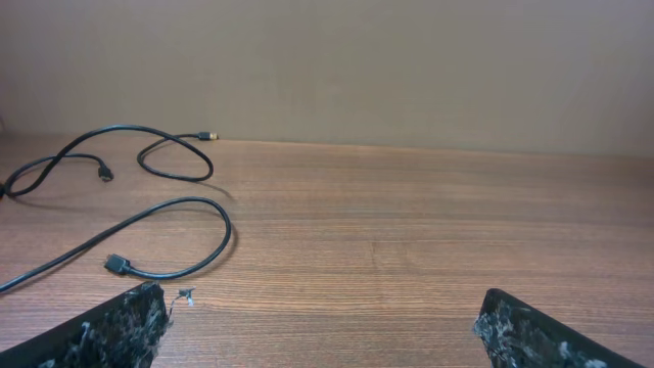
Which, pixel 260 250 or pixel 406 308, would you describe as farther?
pixel 260 250

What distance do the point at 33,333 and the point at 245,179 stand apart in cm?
28.6

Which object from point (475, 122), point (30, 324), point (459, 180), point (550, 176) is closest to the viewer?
point (30, 324)

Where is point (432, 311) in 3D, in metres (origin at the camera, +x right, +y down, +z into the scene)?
(0.097, 0.117, 0.306)

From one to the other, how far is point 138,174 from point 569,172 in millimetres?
718

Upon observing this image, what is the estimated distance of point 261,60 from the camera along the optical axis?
0.553 meters

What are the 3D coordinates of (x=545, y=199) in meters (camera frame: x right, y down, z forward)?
(0.329, 0.022, 0.498)

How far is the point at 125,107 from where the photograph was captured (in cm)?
58.3

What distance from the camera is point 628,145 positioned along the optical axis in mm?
654

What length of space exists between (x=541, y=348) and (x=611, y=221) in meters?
0.521

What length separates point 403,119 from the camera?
2.011 ft

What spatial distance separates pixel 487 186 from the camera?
0.521 m

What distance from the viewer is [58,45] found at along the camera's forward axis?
1.731ft

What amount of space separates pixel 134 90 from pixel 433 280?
0.564 meters

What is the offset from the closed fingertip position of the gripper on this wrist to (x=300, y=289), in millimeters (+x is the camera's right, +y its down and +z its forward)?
(-25, 67, 224)

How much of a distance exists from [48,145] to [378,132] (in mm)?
567

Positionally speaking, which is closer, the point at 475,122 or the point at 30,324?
the point at 30,324

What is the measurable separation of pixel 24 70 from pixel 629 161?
43.98 inches

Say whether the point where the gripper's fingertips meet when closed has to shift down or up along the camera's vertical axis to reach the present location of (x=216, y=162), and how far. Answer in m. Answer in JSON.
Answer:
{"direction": "up", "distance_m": 0.071}

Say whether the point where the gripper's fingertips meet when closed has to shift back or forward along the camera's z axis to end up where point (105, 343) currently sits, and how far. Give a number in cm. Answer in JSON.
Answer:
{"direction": "back", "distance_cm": 2.5}

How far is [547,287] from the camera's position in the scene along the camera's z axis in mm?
341

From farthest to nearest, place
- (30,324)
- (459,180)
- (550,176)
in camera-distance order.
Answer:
(550,176) → (459,180) → (30,324)

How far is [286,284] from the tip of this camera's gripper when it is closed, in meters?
0.239

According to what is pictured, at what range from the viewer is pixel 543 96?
59.8 centimetres

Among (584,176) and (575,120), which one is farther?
(575,120)

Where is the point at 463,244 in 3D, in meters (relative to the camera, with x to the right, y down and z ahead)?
(0.161, 0.071, 0.394)

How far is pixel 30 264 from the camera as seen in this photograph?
324 millimetres
